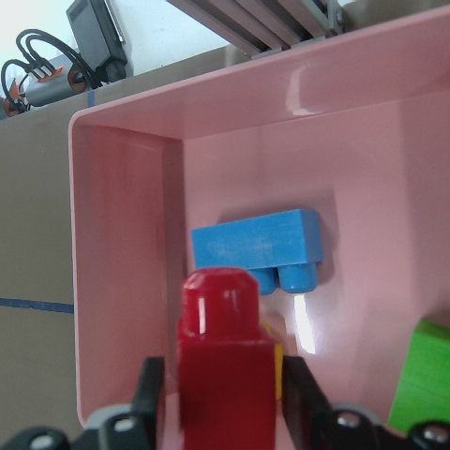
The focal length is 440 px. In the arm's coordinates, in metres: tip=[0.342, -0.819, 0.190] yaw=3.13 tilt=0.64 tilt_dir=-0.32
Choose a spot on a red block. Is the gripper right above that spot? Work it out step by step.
Red block: pixel (222, 346)
Spot straight below the gripper: (222, 381)
Gap right in the picture ≈ 0.013 m
Gap up in the picture ≈ 0.017 m
Picture right, in the arm's axes = (cos(yaw), sin(yaw)) = (cos(3.13), sin(3.13)) = (-1.000, 0.012)
Picture up, in the arm's axes = (-sin(yaw), cos(yaw)) = (-0.012, -1.000)
Move = gap right × picture right + gap up × picture up = 0.013 × (-1.000, 0.012) + 0.017 × (-0.012, -1.000) = (-0.013, -0.017) m
Target = tip + move = (0.342, -0.819) + (-0.013, -0.017) = (0.329, -0.836) m
Length of the move = √((-0.013)² + (-0.017)²) = 0.021 m
Lined up (within 0.02 m)? 0.021 ≥ 0.02, so no
